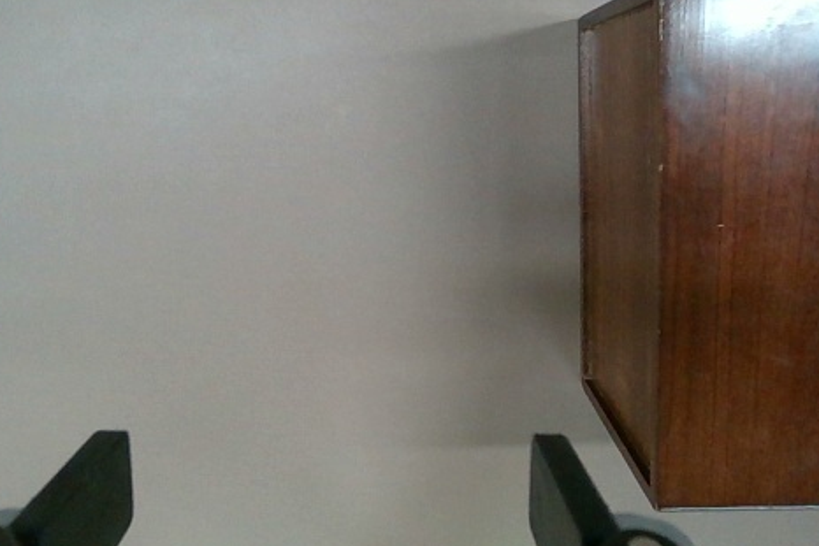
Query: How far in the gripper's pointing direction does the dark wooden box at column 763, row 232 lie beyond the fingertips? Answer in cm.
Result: 25.8
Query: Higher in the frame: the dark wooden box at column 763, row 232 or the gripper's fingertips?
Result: the dark wooden box at column 763, row 232
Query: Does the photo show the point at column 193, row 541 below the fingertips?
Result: yes
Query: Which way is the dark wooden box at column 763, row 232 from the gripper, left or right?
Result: right
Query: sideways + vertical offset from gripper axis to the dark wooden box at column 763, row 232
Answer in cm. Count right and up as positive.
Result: 25.1, 2.8
